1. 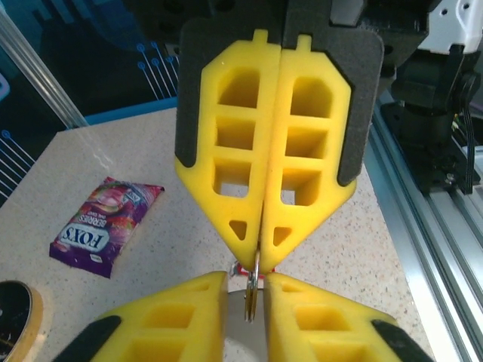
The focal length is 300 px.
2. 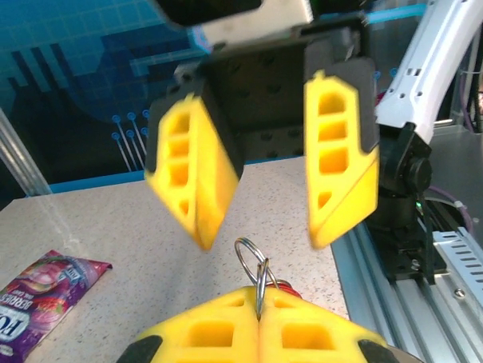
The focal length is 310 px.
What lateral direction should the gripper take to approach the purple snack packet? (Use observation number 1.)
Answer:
left
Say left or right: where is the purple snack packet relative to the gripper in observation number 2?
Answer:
left
